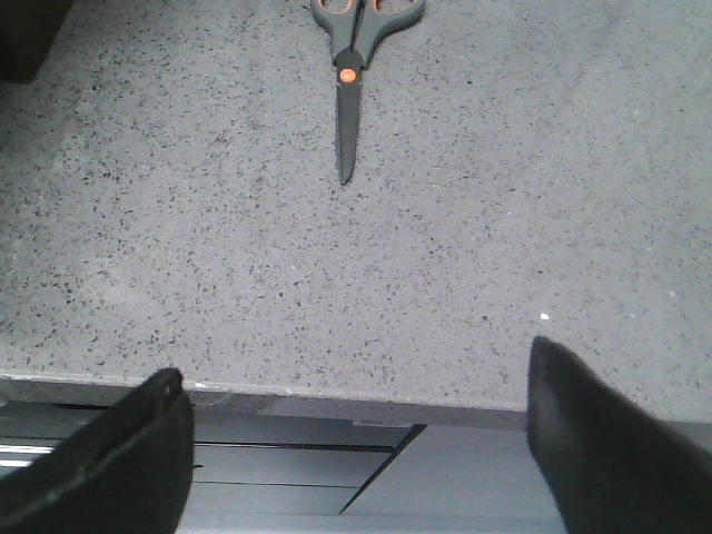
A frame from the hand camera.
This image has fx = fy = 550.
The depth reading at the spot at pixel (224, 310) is 26.3 cm.
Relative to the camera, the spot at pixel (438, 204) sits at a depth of 31.1 cm.
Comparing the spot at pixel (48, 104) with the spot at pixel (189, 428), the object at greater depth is the spot at pixel (48, 104).
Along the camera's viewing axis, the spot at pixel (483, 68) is 37.5 cm out.
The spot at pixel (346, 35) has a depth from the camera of 36.2 cm.
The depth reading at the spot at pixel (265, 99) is 33.6 cm.
